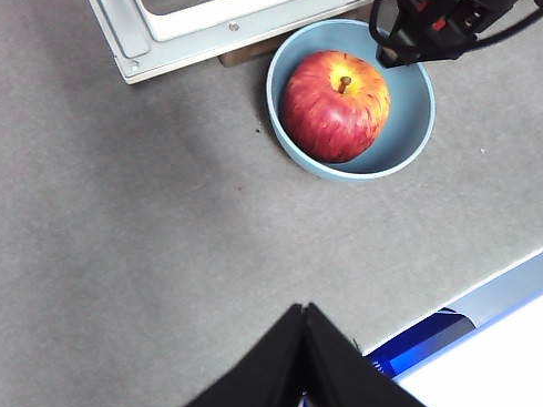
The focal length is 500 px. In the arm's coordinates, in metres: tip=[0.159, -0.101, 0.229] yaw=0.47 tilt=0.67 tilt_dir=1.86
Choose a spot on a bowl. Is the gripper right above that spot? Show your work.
Bowl: pixel (411, 134)
Going straight down, the gripper lands at: (258, 354)
Offset right in the image ≈ 0.104 m
Offset up in the image ≈ 0.149 m
Image right, in the arm's axes = (cos(yaw), sin(yaw)) = (cos(0.47), sin(0.47)) = (0.892, 0.453)
Image up, in the arm's axes = (-sin(yaw), cos(yaw)) = (-0.453, 0.892)
Move = offset right × image right + offset up × image up = 0.104 × (0.892, 0.453) + 0.149 × (-0.453, 0.892) = (0.025, 0.180) m
Target = tip + move = (0.159, -0.101) + (0.025, 0.180) = (0.184, 0.079) m
Distance to move = √(0.025² + 0.180²) = 0.182 m
Lined up (within 0.02 m)? 0.182 ≥ 0.02, so no
